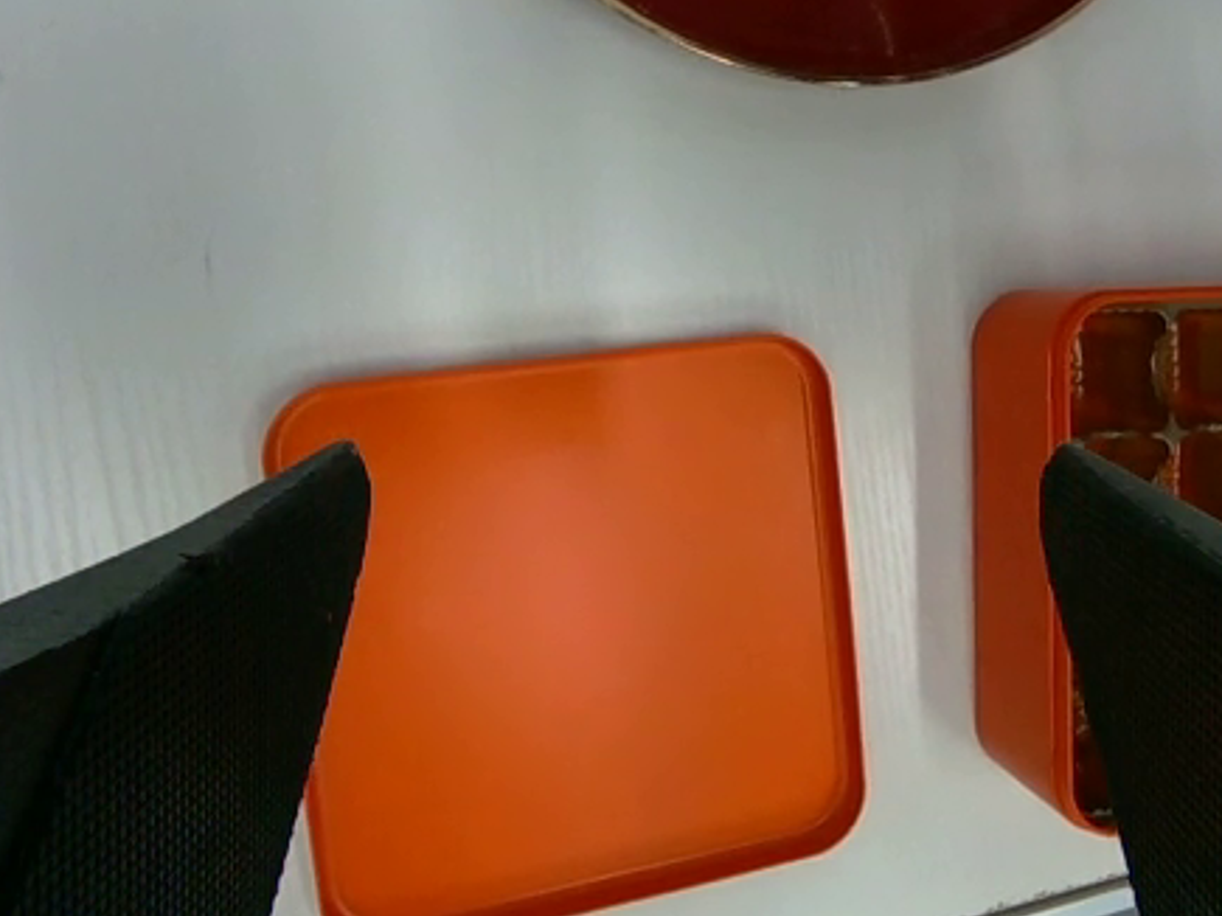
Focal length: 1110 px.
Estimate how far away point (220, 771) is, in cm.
10.5
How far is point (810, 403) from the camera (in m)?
0.39
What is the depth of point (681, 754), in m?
0.38
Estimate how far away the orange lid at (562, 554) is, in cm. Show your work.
Physical size ~ 18.6 cm
Edges: (540, 363), (603, 904)
Apparent size = sqrt((603 - 540)**2 + (904 - 363)**2) = 545 px
Distance = focal length * physical size / apparent size = 1110 * 18.6 / 545 = 37.9 cm
